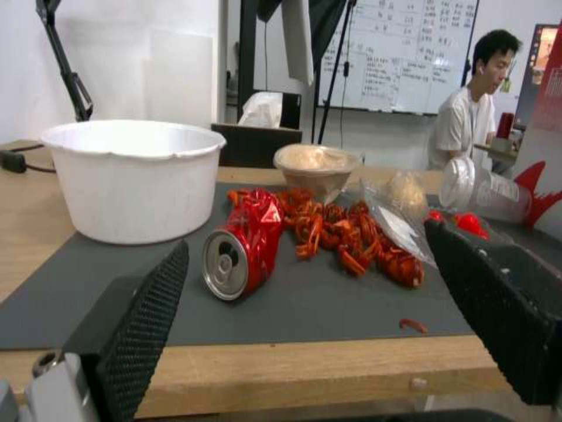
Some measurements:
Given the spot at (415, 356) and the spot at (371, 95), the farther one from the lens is the spot at (371, 95).
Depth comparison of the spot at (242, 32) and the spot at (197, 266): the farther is the spot at (242, 32).
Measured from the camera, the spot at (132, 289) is 8.1 cm away.
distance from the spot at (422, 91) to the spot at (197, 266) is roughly 295.6 cm
